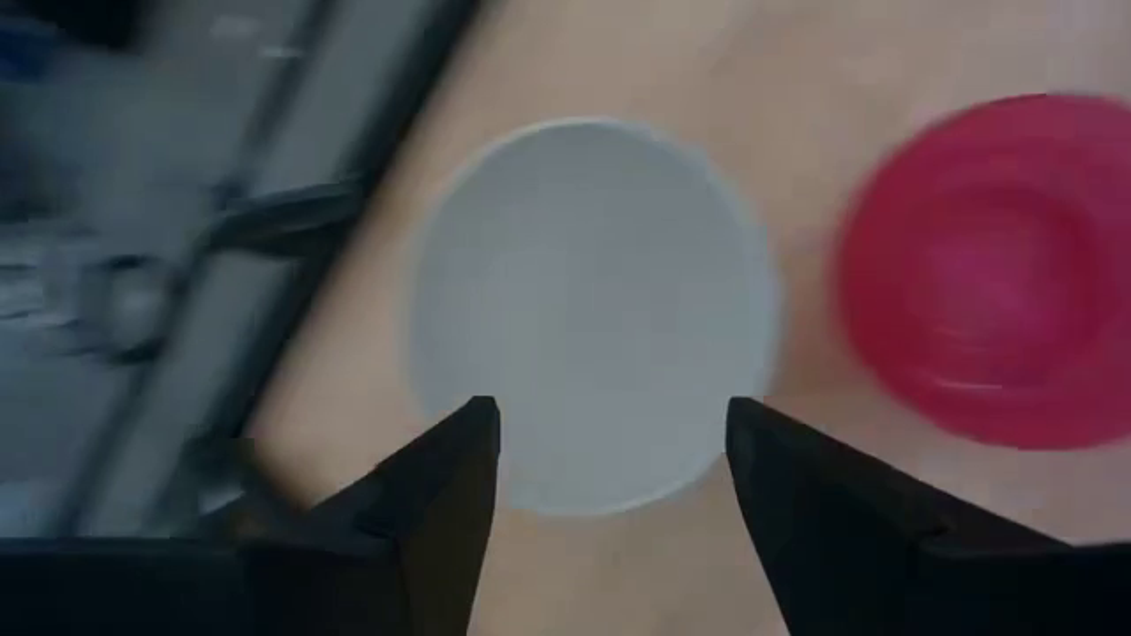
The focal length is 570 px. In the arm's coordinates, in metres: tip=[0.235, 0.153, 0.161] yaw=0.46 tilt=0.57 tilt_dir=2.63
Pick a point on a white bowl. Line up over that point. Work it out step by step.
White bowl: pixel (592, 310)
Going straight down, the gripper lands at: (716, 402)
Gap right in the image ~ -0.057 m
Gap up in the image ~ 0.046 m
Image right, in the arm's axes = (cos(yaw), sin(yaw)) = (cos(0.46), sin(0.46)) = (0.896, 0.444)
Image up, in the arm's axes = (-sin(yaw), cos(yaw)) = (-0.444, 0.896)
Move = gap right * image right + gap up * image up = -0.057 * (0.896, 0.444) + 0.046 * (-0.444, 0.896) = (-0.071, 0.016) m
Target = tip + move = (0.235, 0.153) + (-0.071, 0.016) = (0.164, 0.169) m
Length of the move = sqrt((-0.071)**2 + 0.016**2) = 0.073 m
Already lined up (within 0.02 m)? 0.073 >= 0.02, so no
